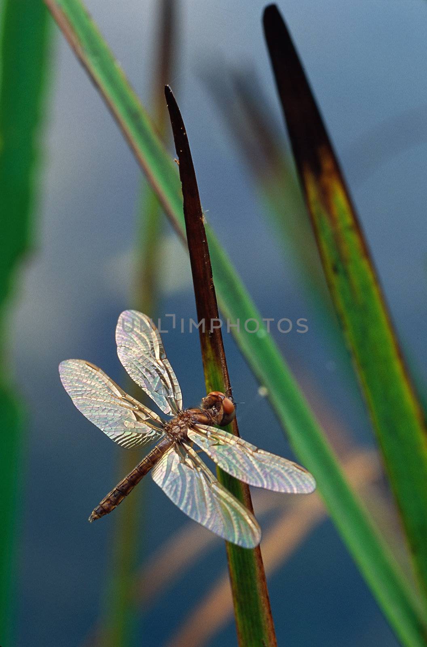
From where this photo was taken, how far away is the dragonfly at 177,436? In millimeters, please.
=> 134 millimeters
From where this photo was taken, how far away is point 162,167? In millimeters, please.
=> 121 millimeters
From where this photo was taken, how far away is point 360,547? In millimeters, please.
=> 113 millimeters
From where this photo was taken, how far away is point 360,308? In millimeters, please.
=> 110 millimeters
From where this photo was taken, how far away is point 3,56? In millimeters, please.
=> 150 millimeters
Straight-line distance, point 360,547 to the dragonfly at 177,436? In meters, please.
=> 0.043 meters
